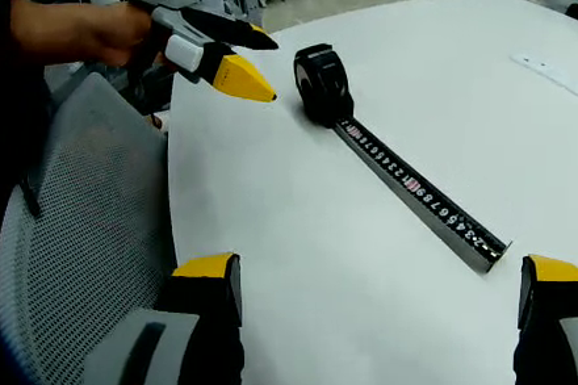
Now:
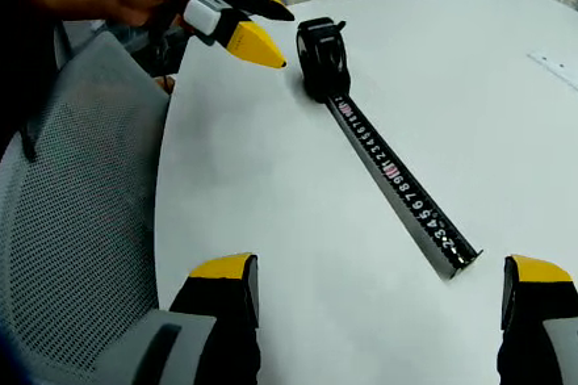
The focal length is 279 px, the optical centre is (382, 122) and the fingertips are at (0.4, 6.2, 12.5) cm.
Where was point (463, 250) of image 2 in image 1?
[493, 245]
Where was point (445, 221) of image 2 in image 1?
[472, 222]
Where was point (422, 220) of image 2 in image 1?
[451, 225]
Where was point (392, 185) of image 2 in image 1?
[416, 198]
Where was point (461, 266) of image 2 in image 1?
[495, 259]
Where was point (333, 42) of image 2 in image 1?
[335, 68]
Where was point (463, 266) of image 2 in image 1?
[496, 259]
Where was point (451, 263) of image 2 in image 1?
[486, 258]
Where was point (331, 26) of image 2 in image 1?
[331, 52]
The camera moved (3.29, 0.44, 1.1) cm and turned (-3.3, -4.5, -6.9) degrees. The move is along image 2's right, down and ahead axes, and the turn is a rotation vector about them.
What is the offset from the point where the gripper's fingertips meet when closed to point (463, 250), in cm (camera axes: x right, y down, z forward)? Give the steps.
Same point in image 1: (493, 245)
Lens distortion: too large to triangulate
Depth ≈ 17.7 cm
Right of the camera ≈ 5.7 cm
Down from the camera ≈ 9.0 cm
From the fingertips = (right, down, depth) − fingertips = (5.7, 9.0, 17.7) − (0.4, 6.2, 12.5) = (5.3, 2.8, 5.2) cm
Would closing now pinch that exact spot? no
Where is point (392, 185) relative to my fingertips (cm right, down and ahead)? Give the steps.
Same point in image 1: (416, 198)
Lens distortion: small
Corrected for the turn = (416, 198) rotated by (3.3, 4.5, 6.9) degrees = (429, 187)
Disparity in x = 429 − 392 = 37 px
Pixels from centre = 429 − 382 = 47 px
Depth = (focal length × move right − pixels from centre × move ahead) / disparity = (279 × 3.29 − 47 × 1.1) / 37 = (917.91 − 51.7) / 37 = 866.21 / 37 = 23.4 cm
Right of the camera = (x − centre x) × depth / focal length = (392 − 382) × 23.4 / 279 = 0.8 cm
Down from the camera = (y − centre y) × depth / focal length = (185 − 122) × 23.4 / 279 = 5.3 cm
From the fingertips = (right, down, depth) − fingertips = (0.8, 5.3, 23.4) − (0.4, 6.2, 12.5) = (0.4, -0.9, 10.9) cm
Would closing now pinch that exact spot? no
